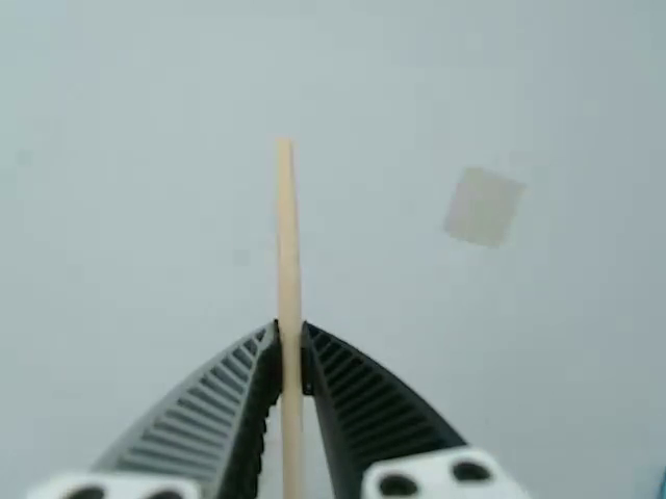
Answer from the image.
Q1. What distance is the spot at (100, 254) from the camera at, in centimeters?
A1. 33.4 cm

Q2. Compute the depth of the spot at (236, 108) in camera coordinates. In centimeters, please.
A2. 31.0 cm

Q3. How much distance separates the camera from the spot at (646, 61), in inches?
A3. 14.4 in

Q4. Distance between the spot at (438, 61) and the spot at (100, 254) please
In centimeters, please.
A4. 26.9 cm

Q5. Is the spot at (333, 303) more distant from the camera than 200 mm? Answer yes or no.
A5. Yes

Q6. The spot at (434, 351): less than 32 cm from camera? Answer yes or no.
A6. No

